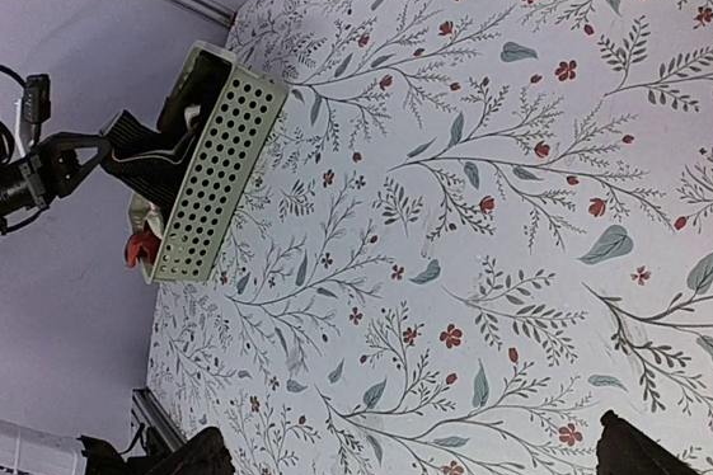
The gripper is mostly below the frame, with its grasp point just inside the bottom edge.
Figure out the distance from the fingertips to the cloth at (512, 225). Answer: ~8 inches
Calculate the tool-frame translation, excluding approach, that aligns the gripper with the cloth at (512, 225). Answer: right 3 inches, down 1 inch
